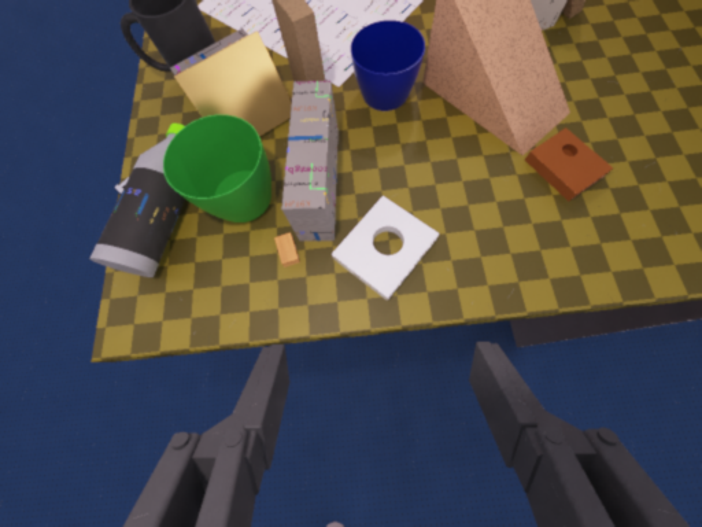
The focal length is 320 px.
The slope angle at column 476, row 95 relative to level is 90 degrees.
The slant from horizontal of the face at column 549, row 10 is 90 degrees.
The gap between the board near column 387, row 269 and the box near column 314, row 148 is 1.3 centimeters.
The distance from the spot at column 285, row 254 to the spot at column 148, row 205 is 15.2 centimeters.
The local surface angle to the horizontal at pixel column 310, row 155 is 0 degrees.
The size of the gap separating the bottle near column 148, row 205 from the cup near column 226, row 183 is 1.4 centimeters.
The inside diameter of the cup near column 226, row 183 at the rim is 9.7 centimeters.
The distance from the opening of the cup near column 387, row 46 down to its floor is 6.3 centimeters.
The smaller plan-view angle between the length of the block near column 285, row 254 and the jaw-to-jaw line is 72 degrees.
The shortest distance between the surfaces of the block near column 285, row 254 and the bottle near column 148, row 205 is 11.8 centimeters.
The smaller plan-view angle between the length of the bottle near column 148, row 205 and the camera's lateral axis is 78 degrees.
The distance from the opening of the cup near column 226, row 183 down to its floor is 7.7 centimeters.
